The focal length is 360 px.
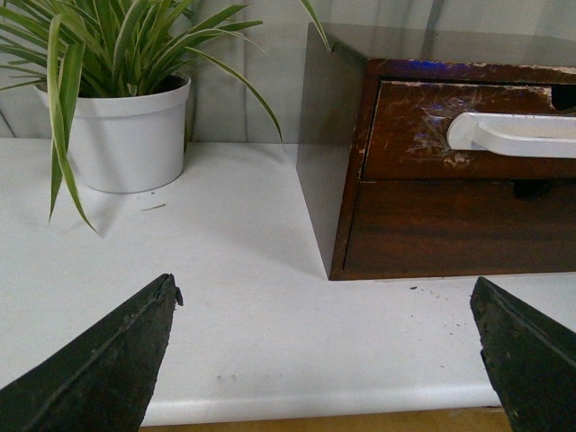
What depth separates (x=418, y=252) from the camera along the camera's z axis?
1.142 ft

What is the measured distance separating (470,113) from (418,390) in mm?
213

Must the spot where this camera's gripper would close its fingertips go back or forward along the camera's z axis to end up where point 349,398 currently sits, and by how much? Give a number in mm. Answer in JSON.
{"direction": "forward", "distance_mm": 159}

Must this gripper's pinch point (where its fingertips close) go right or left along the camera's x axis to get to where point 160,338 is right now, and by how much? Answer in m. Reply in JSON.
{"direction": "left", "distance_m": 0.042}

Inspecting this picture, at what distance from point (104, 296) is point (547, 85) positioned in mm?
410

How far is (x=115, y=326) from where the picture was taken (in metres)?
0.075

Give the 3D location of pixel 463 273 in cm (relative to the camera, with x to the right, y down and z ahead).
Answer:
(18.4, 5.5, 37.4)

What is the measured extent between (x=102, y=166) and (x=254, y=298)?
0.268 meters

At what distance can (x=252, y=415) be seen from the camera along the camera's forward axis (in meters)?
0.249

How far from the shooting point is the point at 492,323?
91 millimetres

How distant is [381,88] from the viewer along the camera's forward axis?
0.253 meters

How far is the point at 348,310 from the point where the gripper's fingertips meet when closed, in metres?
0.244

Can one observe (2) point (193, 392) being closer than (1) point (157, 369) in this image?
No

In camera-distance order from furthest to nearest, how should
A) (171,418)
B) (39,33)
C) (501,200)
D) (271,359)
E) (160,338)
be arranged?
(39,33), (501,200), (271,359), (171,418), (160,338)

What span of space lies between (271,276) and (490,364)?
0.282 m

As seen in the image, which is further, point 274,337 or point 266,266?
point 266,266

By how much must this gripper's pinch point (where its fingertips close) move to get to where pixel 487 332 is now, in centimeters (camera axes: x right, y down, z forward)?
(4.2, 1.1, -0.9)

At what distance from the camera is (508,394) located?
0.280 feet

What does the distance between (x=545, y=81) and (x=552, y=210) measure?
0.129 meters

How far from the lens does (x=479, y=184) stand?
0.311 m

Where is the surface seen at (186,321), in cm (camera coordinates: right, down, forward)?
(-8.7, 8.7, 30.9)

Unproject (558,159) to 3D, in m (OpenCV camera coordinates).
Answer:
(0.231, -0.052, 0.304)

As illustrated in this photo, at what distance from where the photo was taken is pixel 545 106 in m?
0.279

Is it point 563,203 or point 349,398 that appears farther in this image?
point 563,203

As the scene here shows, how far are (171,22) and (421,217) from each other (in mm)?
368

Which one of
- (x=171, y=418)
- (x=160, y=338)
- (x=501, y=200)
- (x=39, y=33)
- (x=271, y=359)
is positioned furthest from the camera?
(x=39, y=33)

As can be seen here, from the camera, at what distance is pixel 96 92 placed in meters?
0.427
